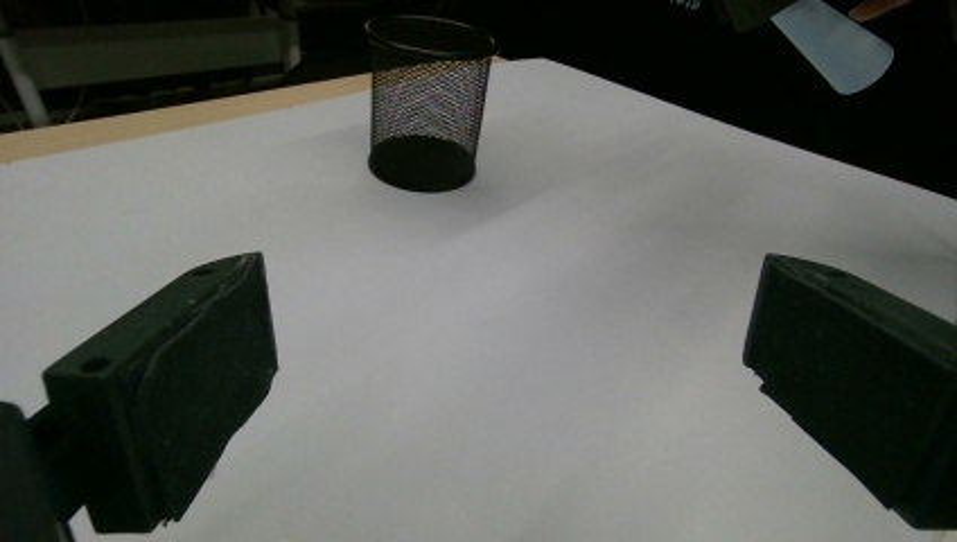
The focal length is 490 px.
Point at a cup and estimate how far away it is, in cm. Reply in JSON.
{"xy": [429, 102], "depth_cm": 31.3}
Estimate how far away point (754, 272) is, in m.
0.33
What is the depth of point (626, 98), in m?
0.59
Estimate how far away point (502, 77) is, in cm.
58.9
